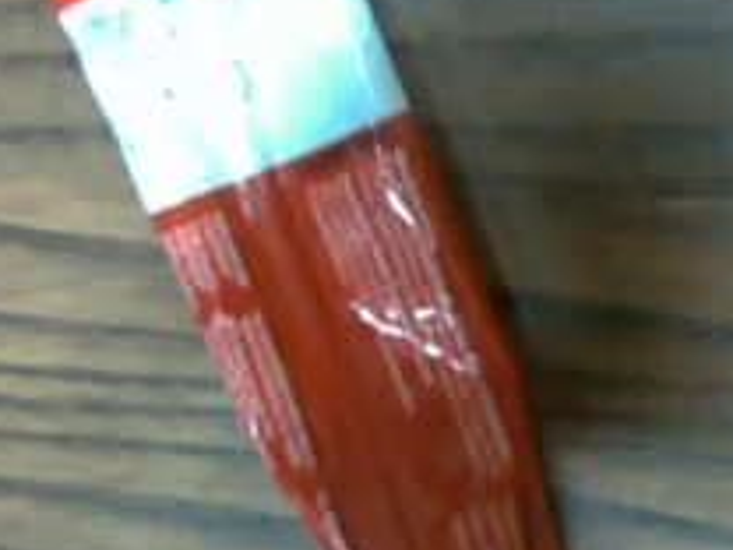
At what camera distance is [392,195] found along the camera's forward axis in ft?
0.389

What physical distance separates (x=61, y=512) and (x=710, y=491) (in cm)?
7.7

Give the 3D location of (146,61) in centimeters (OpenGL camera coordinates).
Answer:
(-2.2, 2.1, -12.1)

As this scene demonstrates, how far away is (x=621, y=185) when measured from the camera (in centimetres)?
12.0

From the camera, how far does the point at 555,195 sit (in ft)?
0.401

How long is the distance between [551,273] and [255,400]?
34mm

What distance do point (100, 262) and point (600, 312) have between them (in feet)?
0.187

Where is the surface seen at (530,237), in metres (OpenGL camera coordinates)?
(0.018, 0.004, -0.123)

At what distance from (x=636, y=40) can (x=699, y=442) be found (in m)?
0.043

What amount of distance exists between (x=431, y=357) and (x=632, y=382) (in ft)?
0.074

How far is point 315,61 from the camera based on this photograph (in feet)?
0.390

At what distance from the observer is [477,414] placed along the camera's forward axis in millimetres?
119

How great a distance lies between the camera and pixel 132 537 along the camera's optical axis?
138 millimetres

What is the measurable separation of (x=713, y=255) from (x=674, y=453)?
0.022m

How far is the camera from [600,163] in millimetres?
121

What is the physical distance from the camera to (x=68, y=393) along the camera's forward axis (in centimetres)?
13.7

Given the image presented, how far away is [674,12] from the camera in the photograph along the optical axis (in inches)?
4.62

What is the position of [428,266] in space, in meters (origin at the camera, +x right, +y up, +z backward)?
(0.007, 0.001, -0.119)
